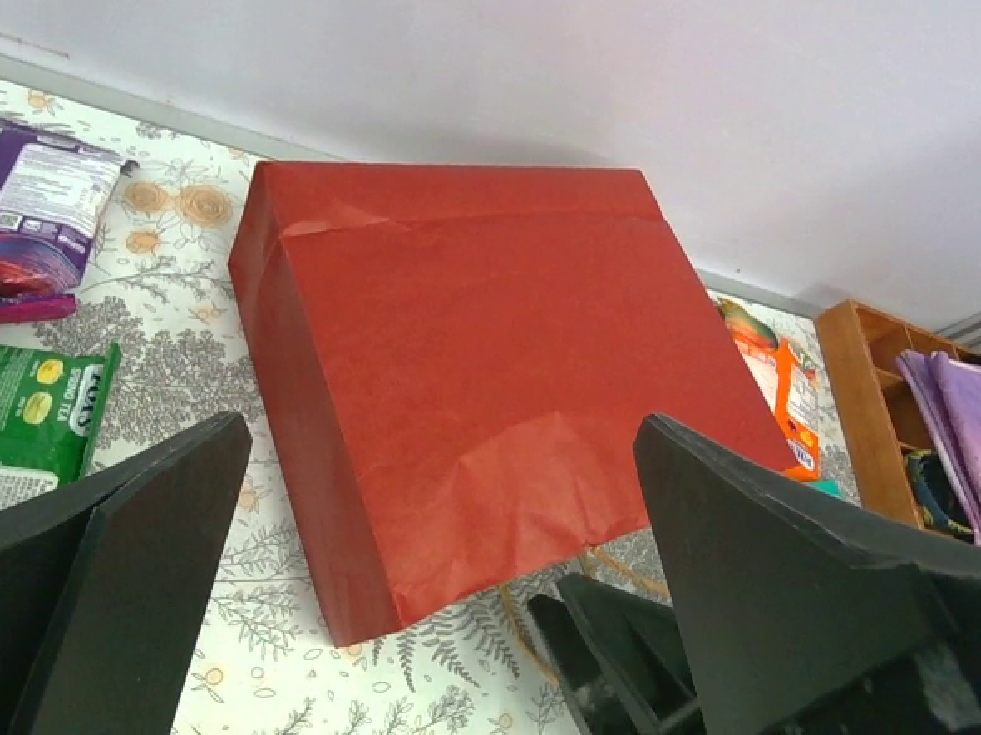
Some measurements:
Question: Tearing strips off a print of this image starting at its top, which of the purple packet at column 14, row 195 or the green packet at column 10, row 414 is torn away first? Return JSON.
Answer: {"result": "the purple packet"}

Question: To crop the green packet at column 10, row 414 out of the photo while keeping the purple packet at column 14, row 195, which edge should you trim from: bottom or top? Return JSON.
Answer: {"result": "bottom"}

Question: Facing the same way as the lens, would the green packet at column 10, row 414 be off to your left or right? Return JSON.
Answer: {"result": "left"}

